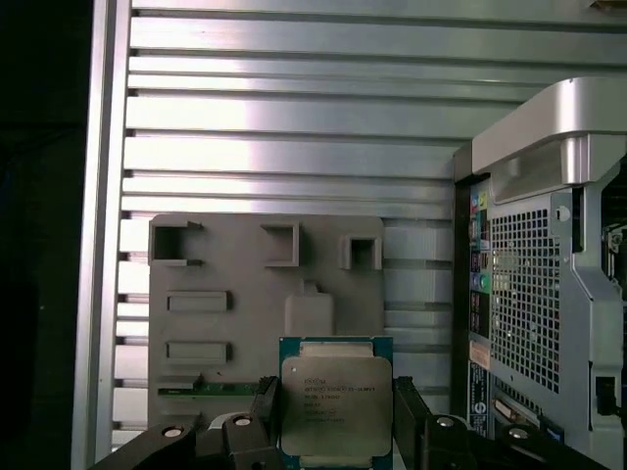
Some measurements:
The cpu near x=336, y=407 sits 14.8 centimeters from the camera.
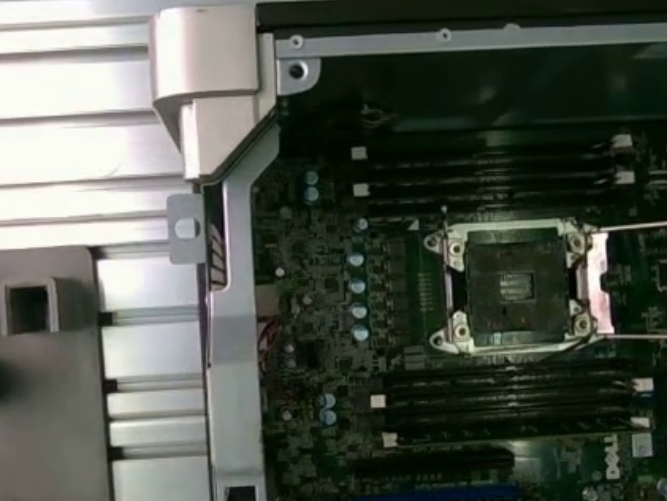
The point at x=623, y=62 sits 25.4 centimeters from the camera.
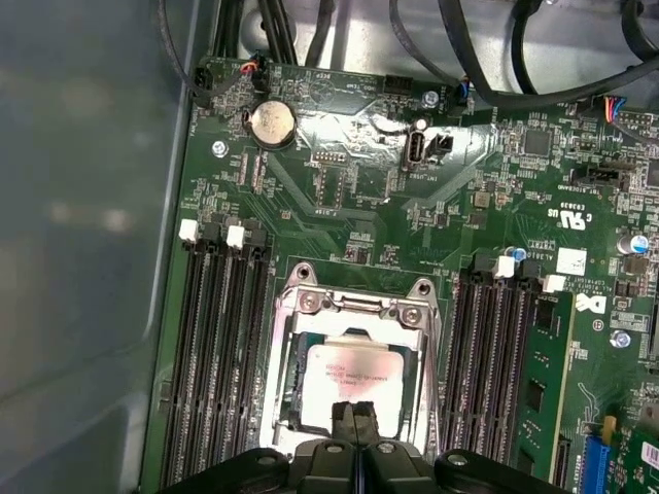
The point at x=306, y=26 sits 21.0 centimeters from the camera.
